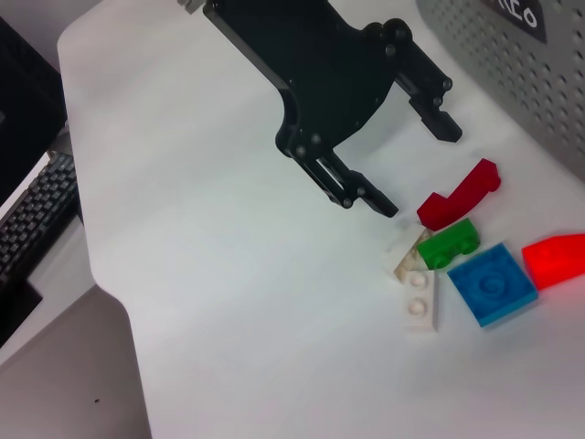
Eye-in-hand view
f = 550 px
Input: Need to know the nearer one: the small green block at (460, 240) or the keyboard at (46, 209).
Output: the small green block
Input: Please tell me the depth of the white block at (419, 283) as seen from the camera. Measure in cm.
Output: 30.1 centimetres
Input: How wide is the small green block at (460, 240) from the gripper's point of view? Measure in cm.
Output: 1.5 centimetres
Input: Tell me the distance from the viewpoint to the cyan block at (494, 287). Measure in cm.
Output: 27.5 centimetres
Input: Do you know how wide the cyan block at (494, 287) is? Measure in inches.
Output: 1.2 inches
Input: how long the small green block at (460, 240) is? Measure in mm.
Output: 31 millimetres
